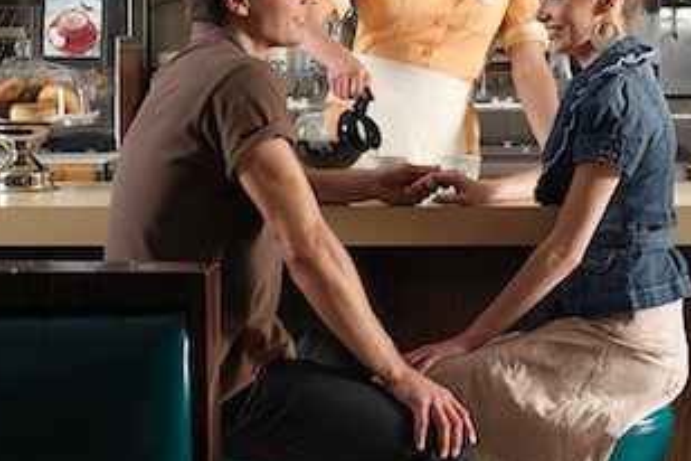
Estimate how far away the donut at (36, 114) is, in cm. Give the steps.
Edge pixels: (8, 112), (57, 112)
Physical size ≈ 10.6 cm
Apparent size = 57 - 8 = 49 px
Focal length ≈ 1820 px
Distance from the camera = focal length * physical size / apparent size = 1820 * 10.6 / 49 = 393.7 cm
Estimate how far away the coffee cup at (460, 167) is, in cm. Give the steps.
Edge pixels: (438, 165), (481, 167)
Physical size ≈ 9.3 cm
Apparent size = sqrt((481 - 438)^2 + (167 - 165)^2) = 43 px
Distance from the camera = focal length * physical size / apparent size = 1820 * 9.3 / 43 = 393.6 cm
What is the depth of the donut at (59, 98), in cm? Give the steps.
Edge pixels: (41, 89), (80, 111)
Physical size ≈ 10.0 cm
Apparent size = sqrt((80 - 41)^2 + (111 - 89)^2) = 45 px
Distance from the camera = focal length * physical size / apparent size = 1820 * 10.0 / 45 = 404.4 cm
